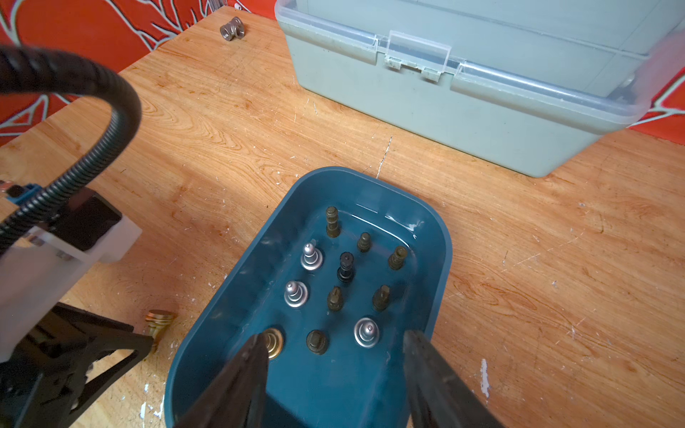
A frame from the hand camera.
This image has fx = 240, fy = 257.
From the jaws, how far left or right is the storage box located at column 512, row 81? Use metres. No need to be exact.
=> The lateral shift required before the jaws line up with the storage box located at column 512, row 81 is 0.18 m right.
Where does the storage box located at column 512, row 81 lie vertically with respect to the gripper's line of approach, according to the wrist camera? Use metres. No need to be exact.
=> To bring the jaws onto the storage box located at column 512, row 81 vertically in the wrist view, the gripper should travel 0.09 m up.
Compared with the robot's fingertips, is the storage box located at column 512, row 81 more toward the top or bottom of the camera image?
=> The storage box located at column 512, row 81 is closer to the top edge than the robot's fingertips.
